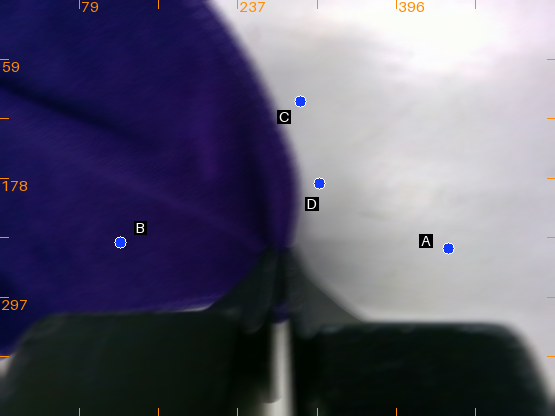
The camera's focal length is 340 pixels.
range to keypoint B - 6 in
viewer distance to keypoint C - 5 in
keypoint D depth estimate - 5 in
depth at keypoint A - 6 in
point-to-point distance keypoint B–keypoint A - 6 in
